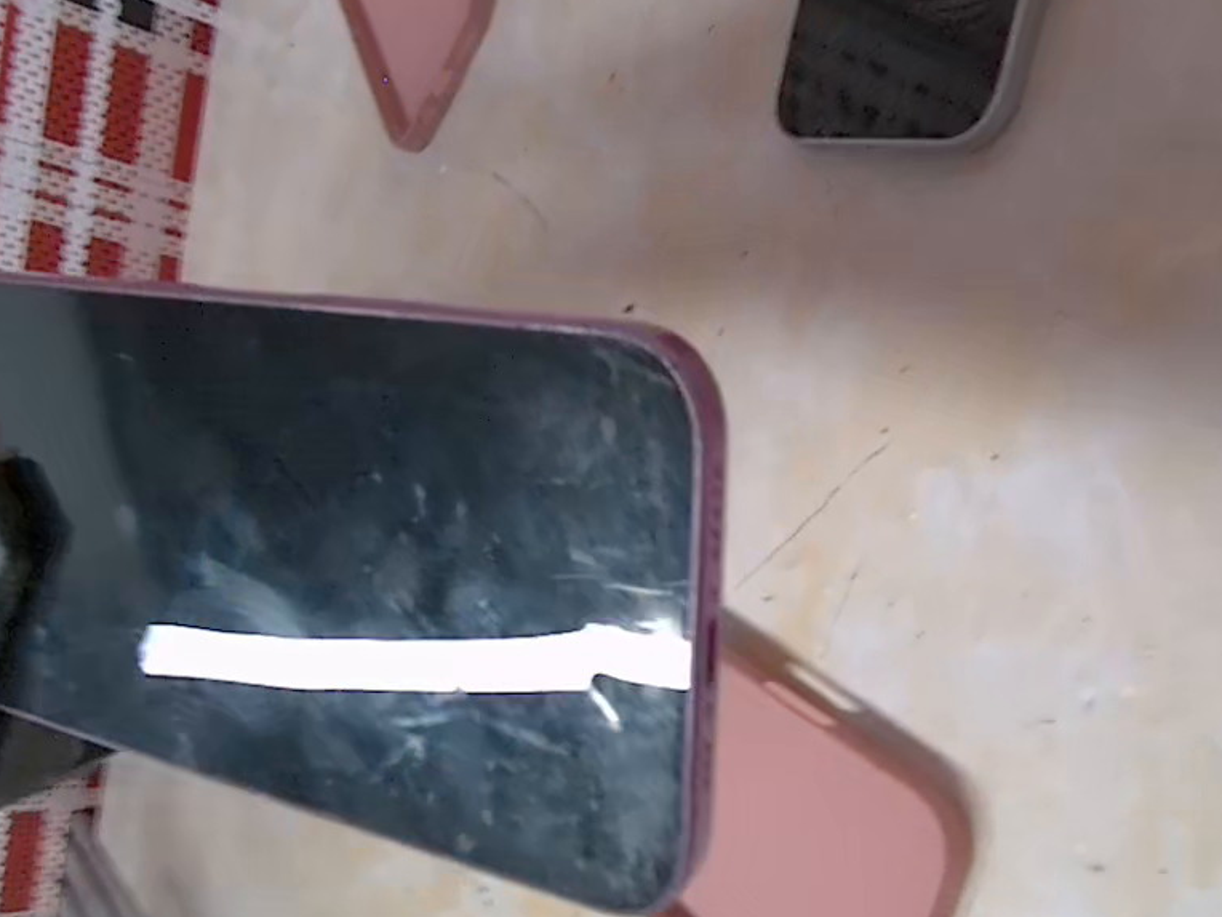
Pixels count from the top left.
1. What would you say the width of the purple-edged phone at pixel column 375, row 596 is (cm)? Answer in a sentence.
The estimated width of the purple-edged phone at pixel column 375, row 596 is 6.7 cm.
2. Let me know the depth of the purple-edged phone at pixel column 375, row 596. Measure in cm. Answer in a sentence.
The camera is separated from the purple-edged phone at pixel column 375, row 596 by 14.1 cm.
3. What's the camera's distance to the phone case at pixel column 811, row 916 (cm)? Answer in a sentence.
Looking through the camera, the phone case at pixel column 811, row 916 is about 26.0 cm away.
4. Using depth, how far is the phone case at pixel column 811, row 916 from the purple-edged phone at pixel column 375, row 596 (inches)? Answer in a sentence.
Going straight from the phone case at pixel column 811, row 916 to the purple-edged phone at pixel column 375, row 596 covers 6.3 in.
